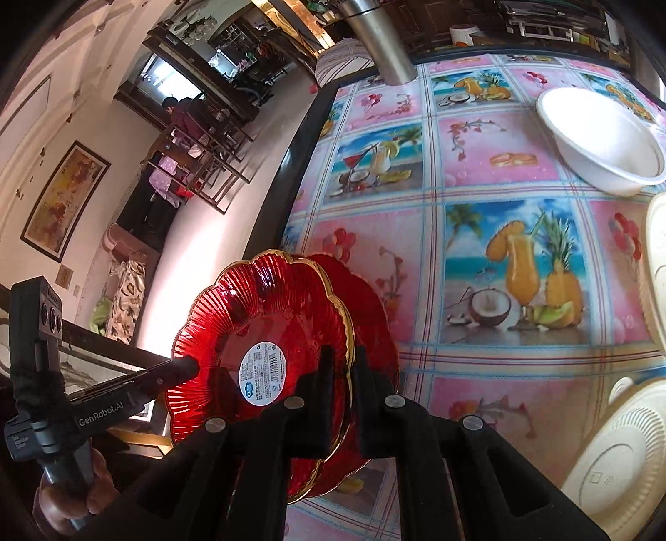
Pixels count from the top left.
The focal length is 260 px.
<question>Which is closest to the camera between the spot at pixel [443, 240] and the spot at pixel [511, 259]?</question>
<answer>spot at pixel [511, 259]</answer>
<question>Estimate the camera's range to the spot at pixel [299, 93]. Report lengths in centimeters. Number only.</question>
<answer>281.8</answer>
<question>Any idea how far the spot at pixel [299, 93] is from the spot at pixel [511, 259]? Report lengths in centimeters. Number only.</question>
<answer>384.6</answer>
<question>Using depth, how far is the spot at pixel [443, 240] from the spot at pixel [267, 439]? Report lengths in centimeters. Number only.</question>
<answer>20.0</answer>
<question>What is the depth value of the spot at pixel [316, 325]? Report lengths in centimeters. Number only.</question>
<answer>14.6</answer>
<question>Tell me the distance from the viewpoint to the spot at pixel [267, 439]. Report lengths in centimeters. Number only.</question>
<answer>6.1</answer>
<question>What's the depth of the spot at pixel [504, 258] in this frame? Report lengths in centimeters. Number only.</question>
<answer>17.2</answer>
